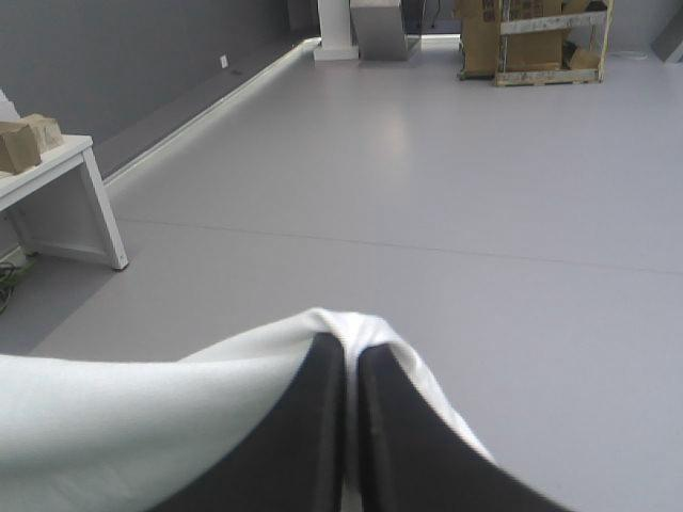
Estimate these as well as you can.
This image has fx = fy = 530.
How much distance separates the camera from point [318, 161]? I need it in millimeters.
~3240mm

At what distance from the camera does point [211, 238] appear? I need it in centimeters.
~254.2cm

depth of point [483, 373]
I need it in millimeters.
~1690mm

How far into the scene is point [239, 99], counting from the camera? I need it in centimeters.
~448.0cm

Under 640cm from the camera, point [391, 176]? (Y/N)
Y

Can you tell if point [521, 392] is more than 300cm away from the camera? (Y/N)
N

